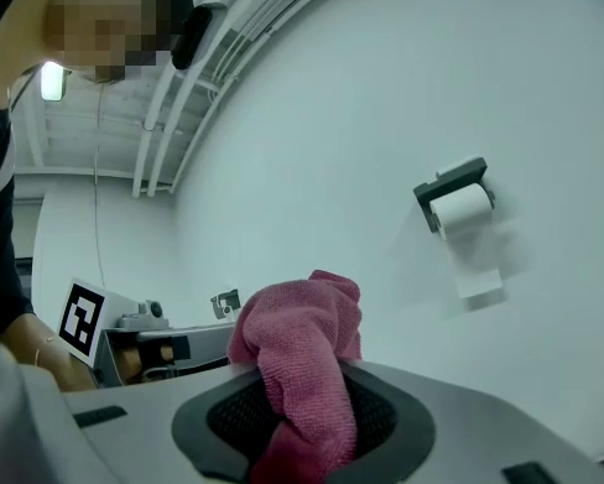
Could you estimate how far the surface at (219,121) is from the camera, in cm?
Approximately 130.1 centimeters.
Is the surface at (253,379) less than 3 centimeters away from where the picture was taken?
Nope
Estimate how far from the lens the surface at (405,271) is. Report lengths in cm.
Estimated at 45.3 centimeters.
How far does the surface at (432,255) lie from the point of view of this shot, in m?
Roughly 0.410 meters from the viewpoint.
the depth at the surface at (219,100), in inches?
The camera is 47.9 inches from the surface at (219,100).
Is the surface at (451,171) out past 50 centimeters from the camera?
Nope
